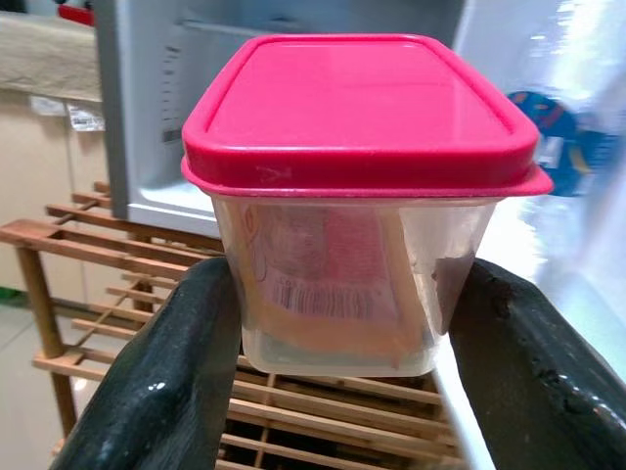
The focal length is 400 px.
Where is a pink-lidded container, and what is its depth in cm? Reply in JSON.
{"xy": [357, 197], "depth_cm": 6.5}
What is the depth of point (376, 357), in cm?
10.4
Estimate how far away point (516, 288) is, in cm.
7.6
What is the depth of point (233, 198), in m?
0.067
